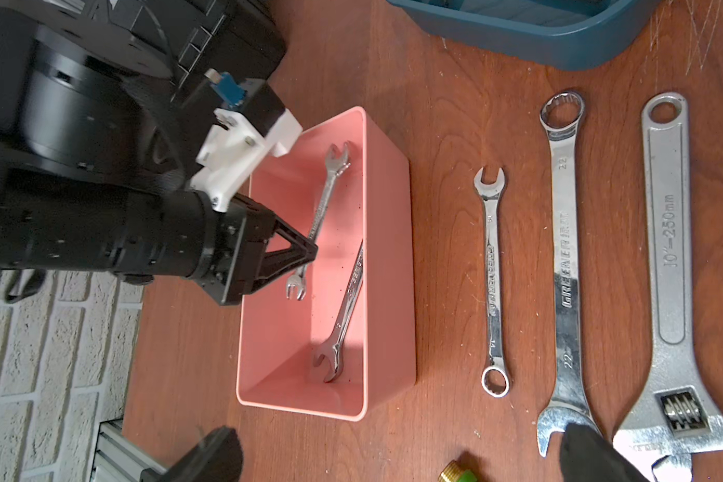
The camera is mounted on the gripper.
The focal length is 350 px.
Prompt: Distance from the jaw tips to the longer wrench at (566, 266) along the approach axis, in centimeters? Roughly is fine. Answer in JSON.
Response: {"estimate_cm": 16}

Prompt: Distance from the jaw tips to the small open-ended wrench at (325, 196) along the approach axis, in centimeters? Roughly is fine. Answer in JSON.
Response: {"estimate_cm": 29}

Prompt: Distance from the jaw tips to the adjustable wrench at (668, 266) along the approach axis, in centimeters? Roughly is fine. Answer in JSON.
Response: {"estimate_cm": 14}

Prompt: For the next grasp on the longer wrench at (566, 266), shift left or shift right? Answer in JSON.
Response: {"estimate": "right"}

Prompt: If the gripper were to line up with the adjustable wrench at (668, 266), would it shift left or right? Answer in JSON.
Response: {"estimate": "right"}

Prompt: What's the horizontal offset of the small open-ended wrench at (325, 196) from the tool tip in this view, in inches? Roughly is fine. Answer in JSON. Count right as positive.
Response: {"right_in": -3}

